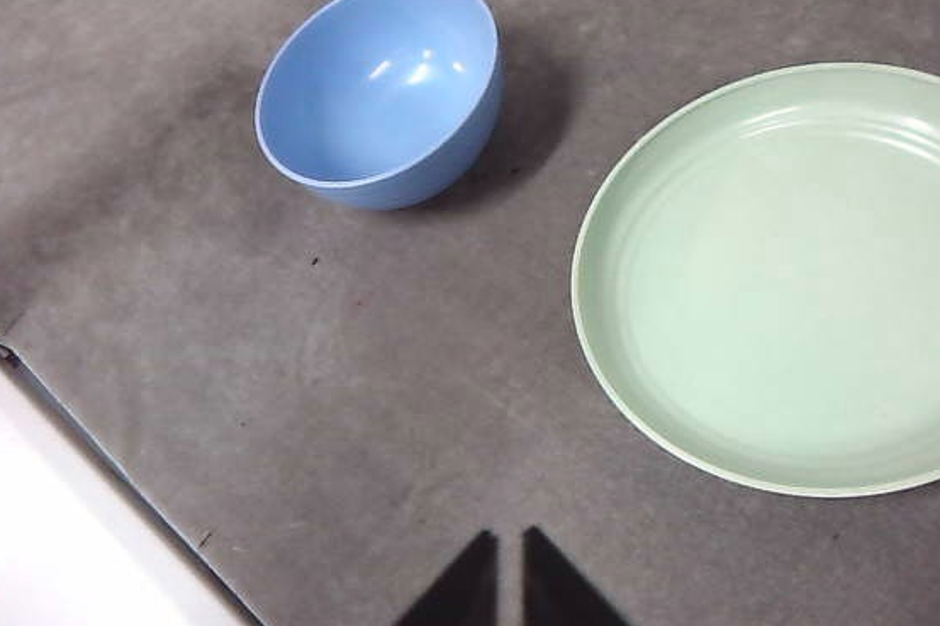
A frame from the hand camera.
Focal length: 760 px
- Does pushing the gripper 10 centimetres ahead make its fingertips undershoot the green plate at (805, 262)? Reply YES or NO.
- YES.
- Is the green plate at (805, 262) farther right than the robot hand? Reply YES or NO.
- YES.
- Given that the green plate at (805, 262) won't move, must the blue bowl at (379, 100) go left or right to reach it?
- Right.
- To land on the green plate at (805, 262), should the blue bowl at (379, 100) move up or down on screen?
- Down.
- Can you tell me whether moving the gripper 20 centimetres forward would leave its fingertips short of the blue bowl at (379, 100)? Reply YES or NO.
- YES.
